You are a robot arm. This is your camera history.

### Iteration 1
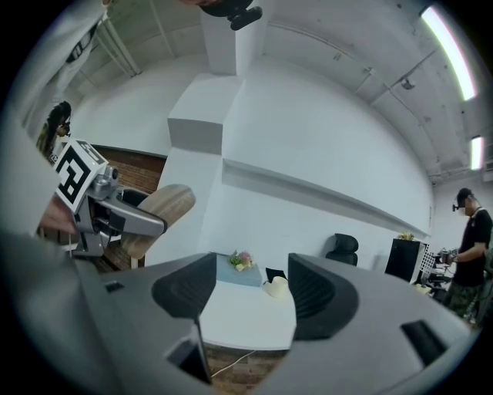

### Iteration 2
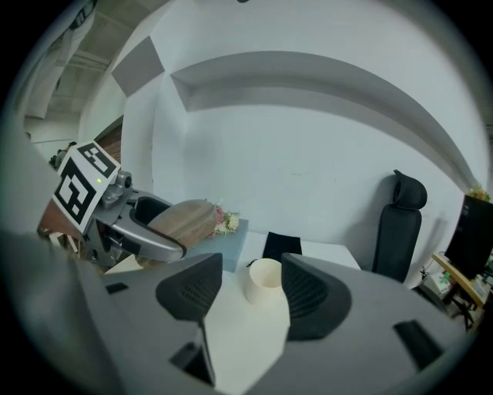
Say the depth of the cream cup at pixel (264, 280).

~265 mm

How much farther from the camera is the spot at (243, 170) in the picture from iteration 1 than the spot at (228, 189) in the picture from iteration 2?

366 mm

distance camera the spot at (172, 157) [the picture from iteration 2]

~497 mm

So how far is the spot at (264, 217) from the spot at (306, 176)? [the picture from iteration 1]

~443 mm

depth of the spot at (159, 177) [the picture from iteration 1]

~895 mm

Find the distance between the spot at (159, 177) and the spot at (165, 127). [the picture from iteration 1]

~455 mm

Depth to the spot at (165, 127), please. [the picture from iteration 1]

~818 mm

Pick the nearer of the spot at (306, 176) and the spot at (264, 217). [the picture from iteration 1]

the spot at (306, 176)

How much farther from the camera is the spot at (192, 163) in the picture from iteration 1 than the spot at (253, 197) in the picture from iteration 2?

180 mm

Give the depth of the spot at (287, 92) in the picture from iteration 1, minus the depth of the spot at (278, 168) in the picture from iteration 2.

374 mm

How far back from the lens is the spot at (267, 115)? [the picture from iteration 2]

~444 mm

